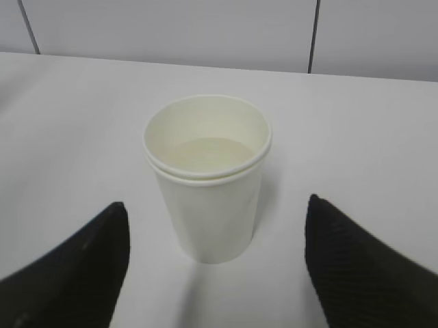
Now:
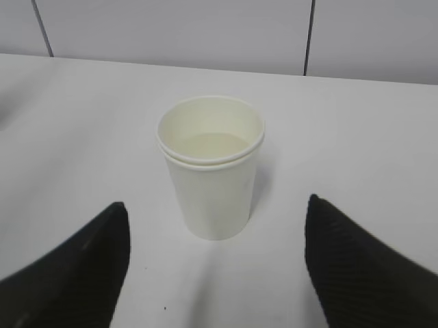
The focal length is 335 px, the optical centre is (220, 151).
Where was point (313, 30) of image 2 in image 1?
[319, 25]
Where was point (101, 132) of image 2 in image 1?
[87, 136]
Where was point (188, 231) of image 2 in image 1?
[182, 251]
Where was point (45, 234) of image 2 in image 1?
[18, 254]
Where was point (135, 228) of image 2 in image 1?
hidden
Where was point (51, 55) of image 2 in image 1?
[38, 52]
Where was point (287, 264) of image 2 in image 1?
[297, 293]
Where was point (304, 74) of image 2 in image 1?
[308, 71]
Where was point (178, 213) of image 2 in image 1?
[170, 230]
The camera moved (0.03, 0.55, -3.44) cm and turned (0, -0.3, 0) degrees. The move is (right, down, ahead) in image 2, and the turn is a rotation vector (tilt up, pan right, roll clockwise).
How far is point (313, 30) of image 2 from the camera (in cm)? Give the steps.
In image 1: (319, 25)
Lens distortion: small
Without the rotation = (319, 25) rotated by (0, 0.3, 0) degrees = (321, 25)
Parallax in x = 321 - 313 = 8 px, too small to triangulate
Depth by eye ≈ 43.3 cm
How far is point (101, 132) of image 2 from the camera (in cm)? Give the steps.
In image 1: (87, 136)
Lens distortion: small
Without the rotation = (87, 136) rotated by (0, 0.3, 0) degrees = (89, 136)
Parallax in x = 89 - 101 = -12 px
Pixels from centre = 89 - 220 = -131 px
Depth = (focal length * move right - pixels from centre * move ahead) / parallax = (335 * 0.03 - (-131) * (-3.44)) / (-12) = (10.05 - 450.64) / (-12) = -440.59 / (-12) = 36.7 cm
